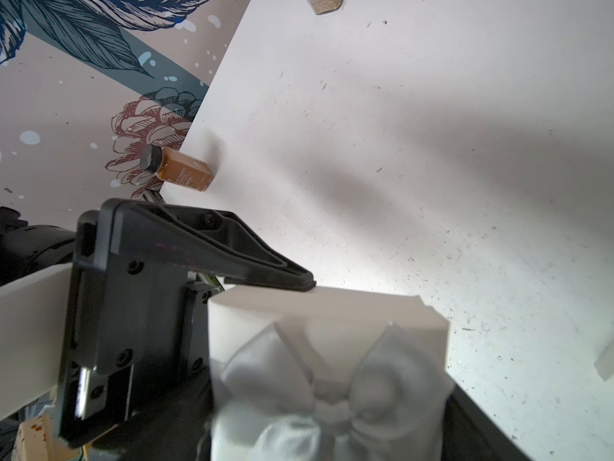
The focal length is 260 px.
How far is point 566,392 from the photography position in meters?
0.20

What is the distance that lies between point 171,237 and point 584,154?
322mm

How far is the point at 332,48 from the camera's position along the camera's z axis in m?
0.38

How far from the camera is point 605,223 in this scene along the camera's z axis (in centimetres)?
19.6

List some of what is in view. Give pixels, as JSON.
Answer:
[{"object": "satin bow", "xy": [318, 383]}]

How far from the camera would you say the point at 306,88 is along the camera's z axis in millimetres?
401

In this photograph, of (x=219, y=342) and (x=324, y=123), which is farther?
(x=324, y=123)

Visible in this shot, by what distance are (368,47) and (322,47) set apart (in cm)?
8.2

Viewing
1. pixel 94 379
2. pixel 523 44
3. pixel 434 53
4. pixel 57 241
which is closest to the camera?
pixel 94 379

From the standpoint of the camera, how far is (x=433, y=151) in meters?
0.28

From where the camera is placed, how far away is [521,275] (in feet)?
0.73

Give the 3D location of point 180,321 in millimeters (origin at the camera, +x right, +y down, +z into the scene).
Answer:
(-72, 49, 154)

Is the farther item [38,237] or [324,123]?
[324,123]

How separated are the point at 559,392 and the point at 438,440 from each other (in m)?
0.23

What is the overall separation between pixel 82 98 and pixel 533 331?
735 mm

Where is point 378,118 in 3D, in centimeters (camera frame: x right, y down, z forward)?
(9.3, -13.4, 32.6)

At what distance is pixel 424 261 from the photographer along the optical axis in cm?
27.3

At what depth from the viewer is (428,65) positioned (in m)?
0.30
